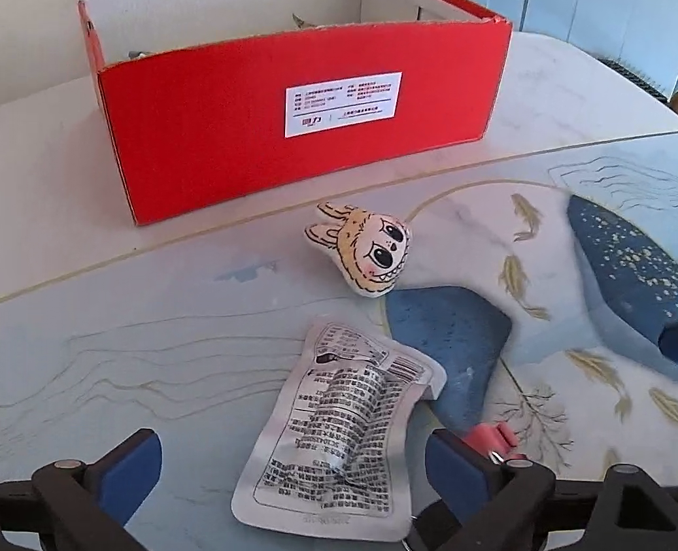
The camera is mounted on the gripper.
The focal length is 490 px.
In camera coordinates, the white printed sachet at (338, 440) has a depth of 18 centimetres.
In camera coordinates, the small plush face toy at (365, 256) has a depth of 24 centimetres.
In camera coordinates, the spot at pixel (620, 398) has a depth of 22 centimetres.
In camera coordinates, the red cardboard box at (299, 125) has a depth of 29 centimetres.
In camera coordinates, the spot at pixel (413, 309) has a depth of 26 centimetres.
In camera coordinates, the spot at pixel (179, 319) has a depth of 24 centimetres.
